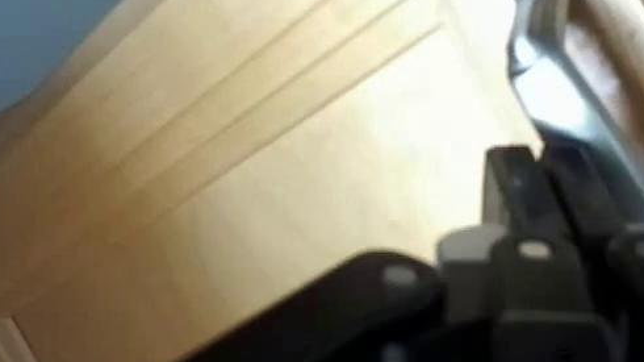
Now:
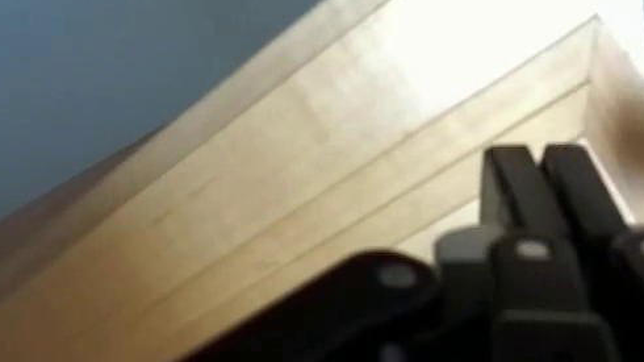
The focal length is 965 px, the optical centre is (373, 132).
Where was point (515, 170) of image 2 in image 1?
on the gripper
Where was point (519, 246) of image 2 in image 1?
on the gripper
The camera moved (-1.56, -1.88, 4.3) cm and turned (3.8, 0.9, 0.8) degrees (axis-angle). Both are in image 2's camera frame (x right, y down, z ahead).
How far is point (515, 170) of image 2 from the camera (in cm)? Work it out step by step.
In image 1: it moves with the camera, so can't triangulate
Depth by eye: about 15.6 cm
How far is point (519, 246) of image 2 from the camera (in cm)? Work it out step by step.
In image 1: it moves with the camera, so can't triangulate
Depth by eye: about 12.8 cm
